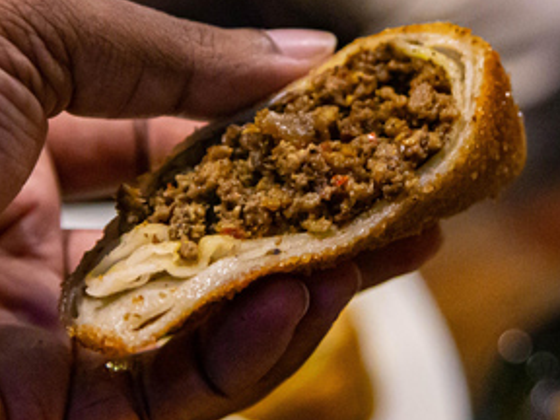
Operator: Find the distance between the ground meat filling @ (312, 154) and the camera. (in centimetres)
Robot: Along the camera's viewing axis, the ground meat filling @ (312, 154) is 22.0 centimetres out.
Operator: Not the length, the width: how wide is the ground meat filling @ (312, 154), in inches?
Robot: The ground meat filling @ (312, 154) measures 1.1 inches across.
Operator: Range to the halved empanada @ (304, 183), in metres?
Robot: The z-distance from the camera to the halved empanada @ (304, 183) is 0.217 metres.
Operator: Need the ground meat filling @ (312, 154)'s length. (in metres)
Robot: Physically, the ground meat filling @ (312, 154) is about 0.073 metres in length.
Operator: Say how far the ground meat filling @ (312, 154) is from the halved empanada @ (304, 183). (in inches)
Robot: The Euclidean distance from the ground meat filling @ (312, 154) to the halved empanada @ (304, 183) measures 0.3 inches.
